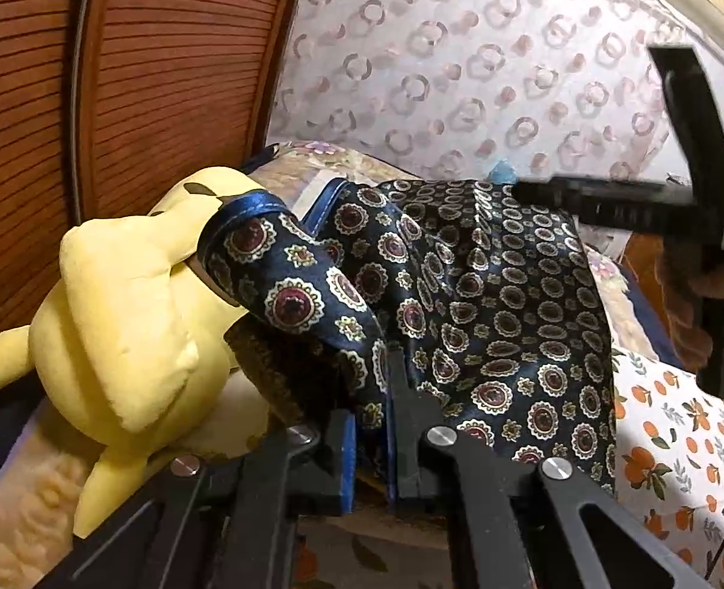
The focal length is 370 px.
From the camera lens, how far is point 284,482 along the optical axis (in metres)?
0.07

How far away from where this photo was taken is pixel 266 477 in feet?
0.22

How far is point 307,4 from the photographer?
55.46 inches

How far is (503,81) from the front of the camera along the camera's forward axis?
1498 millimetres

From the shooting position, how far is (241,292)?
0.333 ft

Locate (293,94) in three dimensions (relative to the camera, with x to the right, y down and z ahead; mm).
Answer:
(-365, -1031, 1705)

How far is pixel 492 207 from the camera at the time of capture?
22.4cm

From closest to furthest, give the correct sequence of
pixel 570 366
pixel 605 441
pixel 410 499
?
pixel 410 499
pixel 605 441
pixel 570 366

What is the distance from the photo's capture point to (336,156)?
3.681 feet

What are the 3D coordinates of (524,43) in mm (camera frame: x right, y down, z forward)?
(778, -1201, 1353)

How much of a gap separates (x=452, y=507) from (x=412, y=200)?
19.6 centimetres

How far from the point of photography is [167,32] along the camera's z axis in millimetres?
446

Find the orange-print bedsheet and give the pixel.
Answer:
(684, 447)

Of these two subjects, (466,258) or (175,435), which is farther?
(175,435)

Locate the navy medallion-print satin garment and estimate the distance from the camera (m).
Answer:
(481, 302), 0.179 m

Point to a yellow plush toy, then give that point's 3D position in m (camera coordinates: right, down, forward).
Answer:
[130,314], at (-0.173, 0.017, 0.238)

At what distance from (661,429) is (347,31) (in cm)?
190.8

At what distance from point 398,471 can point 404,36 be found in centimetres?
188.8

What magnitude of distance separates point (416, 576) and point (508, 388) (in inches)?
3.62
